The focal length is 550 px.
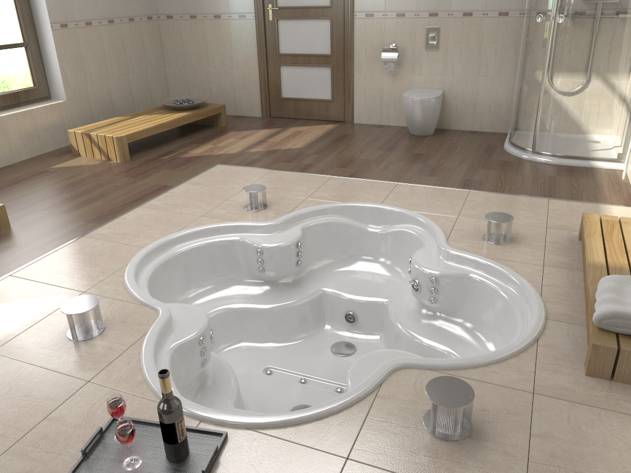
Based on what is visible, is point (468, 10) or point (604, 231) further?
point (468, 10)

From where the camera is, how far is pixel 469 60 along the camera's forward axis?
4991 mm

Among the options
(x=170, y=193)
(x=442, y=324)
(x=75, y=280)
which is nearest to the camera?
(x=75, y=280)

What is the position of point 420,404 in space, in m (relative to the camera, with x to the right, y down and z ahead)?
(0.35, 0.57, 1.84)

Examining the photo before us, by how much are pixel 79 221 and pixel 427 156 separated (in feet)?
8.78

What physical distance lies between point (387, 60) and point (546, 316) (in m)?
3.46

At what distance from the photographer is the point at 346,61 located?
5422mm

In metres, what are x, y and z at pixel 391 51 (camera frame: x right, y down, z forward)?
(0.71, -1.73, 5.10)

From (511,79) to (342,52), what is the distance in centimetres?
163

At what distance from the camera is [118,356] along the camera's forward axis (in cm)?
213

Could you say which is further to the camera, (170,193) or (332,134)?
(332,134)

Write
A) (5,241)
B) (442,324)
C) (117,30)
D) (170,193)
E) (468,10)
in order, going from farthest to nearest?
(117,30) > (468,10) > (170,193) > (5,241) > (442,324)

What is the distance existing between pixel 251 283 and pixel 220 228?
384 millimetres

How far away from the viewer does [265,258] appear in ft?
10.4

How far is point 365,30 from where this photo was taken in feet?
17.2

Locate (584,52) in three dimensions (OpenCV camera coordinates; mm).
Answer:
(1902, -1305, 3864)

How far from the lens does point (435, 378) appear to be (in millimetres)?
1758

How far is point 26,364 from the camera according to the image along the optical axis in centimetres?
209

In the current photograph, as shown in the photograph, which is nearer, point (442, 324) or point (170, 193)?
point (442, 324)

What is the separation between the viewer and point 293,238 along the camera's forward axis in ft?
10.5

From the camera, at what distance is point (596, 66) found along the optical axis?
12.7 ft

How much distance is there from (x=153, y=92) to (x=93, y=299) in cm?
439

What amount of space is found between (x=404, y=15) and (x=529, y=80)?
57.1 inches
